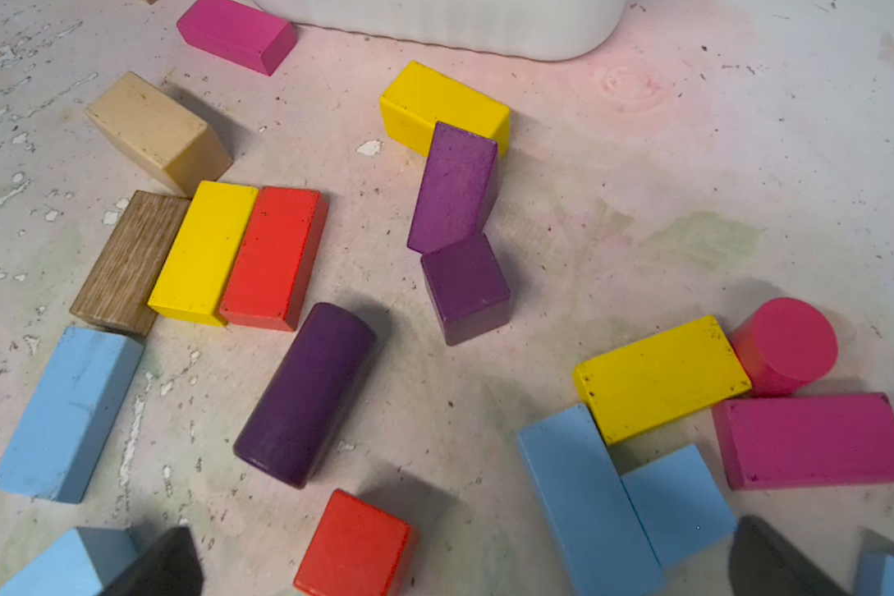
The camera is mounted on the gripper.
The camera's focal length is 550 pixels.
Sharing only one half of the picture, left or right, which half would mostly show the purple wooden cylinder at (x=298, y=412)?
A: left
B: right

A

To come at the purple wooden cylinder at (x=298, y=412) from its side facing away from the gripper, should you approach it from its left or right, in the camera's view?
A: right
B: left

B

If a tool sits on the left side of the yellow rectangular brick at (x=670, y=375) in the camera's view and pushes it sideways, will the yellow rectangular brick at (x=670, y=375) move away from the gripper?
A: no
B: yes

B

Turned upside down, would this picture show the yellow rectangular brick at (x=670, y=375) on the gripper's left?
A: yes
B: no

A

Does the left half of the photo contain more or less of the blue brick at (x=62, y=429) than the right half?
A: less
B: more

B

